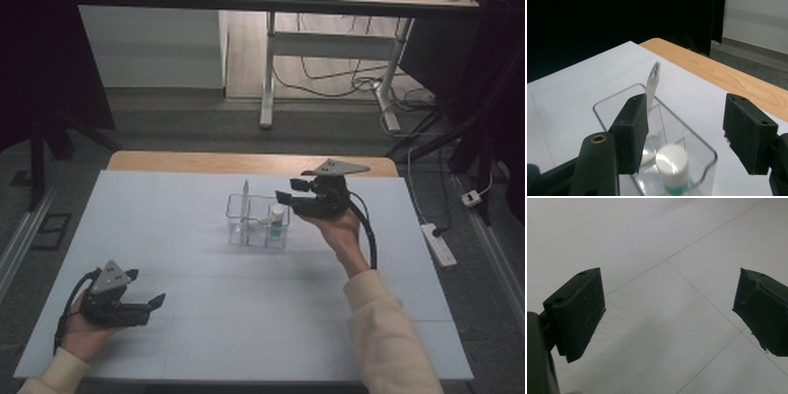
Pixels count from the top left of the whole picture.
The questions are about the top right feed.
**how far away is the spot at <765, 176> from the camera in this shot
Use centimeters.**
20.3 centimeters

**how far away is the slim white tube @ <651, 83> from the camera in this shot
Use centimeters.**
17.1 centimeters

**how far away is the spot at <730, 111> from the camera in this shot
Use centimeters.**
9.2 centimeters

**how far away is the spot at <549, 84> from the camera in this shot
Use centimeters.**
44.1 centimeters

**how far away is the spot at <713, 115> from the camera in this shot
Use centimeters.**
28.9 centimeters

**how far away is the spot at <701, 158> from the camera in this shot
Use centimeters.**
23.6 centimeters

